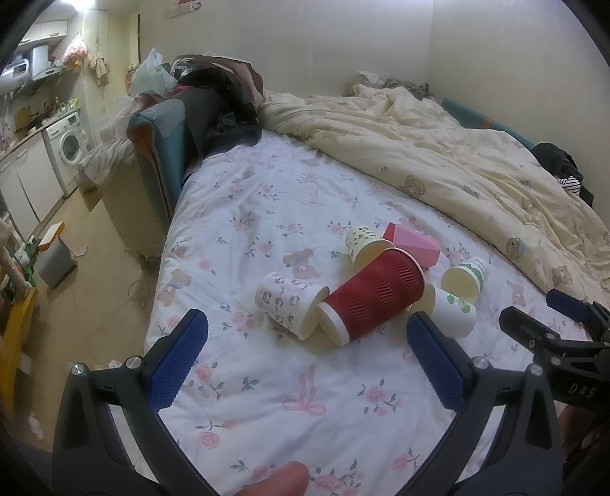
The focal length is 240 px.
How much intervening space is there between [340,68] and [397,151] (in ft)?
3.67

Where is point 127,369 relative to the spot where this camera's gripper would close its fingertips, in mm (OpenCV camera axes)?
(-63, 10, -74)

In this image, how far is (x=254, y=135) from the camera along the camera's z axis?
783mm

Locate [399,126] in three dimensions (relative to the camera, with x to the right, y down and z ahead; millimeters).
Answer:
(362, -464, 783)

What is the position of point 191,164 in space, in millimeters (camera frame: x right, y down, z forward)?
(-292, -205, 521)

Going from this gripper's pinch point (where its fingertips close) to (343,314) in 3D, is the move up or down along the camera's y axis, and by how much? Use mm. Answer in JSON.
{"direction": "down", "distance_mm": 40}

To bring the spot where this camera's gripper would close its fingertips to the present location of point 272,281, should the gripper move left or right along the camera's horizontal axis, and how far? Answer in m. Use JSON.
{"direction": "left", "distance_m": 0.040}

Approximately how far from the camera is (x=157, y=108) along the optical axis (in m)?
0.36

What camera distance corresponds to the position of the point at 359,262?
324 millimetres

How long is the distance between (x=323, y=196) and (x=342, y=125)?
317 mm

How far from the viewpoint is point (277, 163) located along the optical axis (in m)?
0.59

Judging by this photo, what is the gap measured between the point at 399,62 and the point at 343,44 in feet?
1.40

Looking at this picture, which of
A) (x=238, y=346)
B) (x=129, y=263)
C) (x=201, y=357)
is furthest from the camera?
(x=129, y=263)

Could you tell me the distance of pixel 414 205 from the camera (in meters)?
0.50

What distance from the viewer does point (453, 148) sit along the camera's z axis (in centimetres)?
70.8

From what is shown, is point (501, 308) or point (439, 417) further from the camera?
point (501, 308)

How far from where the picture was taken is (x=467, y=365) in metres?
0.06

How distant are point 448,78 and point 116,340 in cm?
234.1

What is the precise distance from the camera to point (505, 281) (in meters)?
0.33

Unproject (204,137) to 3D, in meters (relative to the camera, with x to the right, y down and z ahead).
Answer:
(-0.318, -0.337, 0.632)

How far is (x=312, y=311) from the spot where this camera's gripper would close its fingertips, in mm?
127

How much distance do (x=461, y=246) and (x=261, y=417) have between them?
1.474ft

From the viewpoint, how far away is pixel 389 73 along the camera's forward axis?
124.1 centimetres

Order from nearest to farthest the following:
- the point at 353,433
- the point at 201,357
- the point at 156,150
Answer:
the point at 353,433
the point at 201,357
the point at 156,150

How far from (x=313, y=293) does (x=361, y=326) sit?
0.219 feet

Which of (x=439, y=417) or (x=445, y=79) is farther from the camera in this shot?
(x=445, y=79)

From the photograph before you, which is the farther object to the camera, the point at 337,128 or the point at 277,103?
the point at 277,103
